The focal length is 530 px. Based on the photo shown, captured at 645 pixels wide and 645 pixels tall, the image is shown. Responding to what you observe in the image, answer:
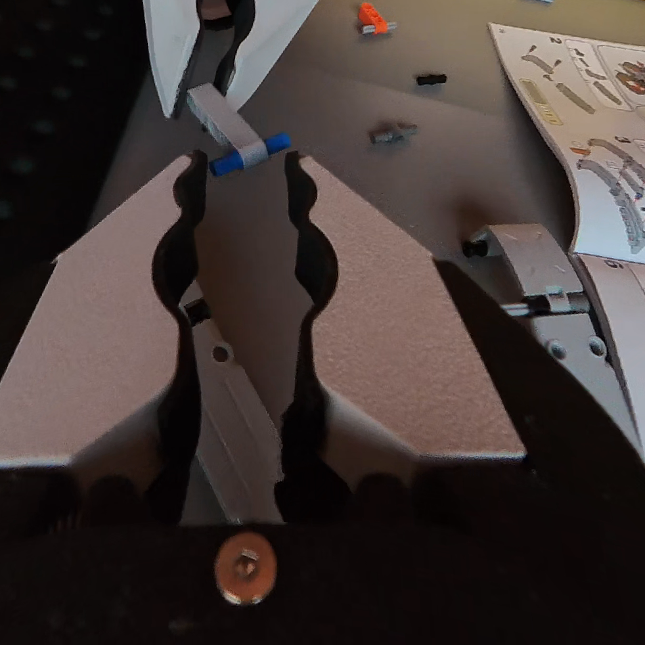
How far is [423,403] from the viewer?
76mm

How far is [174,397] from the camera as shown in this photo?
7.4 centimetres

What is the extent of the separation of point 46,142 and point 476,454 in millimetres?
192

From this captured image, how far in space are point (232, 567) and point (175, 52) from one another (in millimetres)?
143

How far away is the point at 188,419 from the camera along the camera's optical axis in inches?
6.55

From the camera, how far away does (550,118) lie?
0.279 m

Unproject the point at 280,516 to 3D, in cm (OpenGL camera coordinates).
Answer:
(-1.4, -5.3, -17.1)

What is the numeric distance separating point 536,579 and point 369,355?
0.104ft

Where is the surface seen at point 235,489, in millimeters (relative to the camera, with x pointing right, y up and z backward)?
(-27, -45, -167)

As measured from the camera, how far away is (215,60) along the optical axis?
0.259 m

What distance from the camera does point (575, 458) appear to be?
73mm

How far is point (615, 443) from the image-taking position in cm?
7.5

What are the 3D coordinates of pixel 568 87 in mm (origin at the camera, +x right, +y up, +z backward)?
(142, 140, -307)

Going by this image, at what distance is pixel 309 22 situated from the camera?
0.953ft

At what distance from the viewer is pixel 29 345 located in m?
0.076
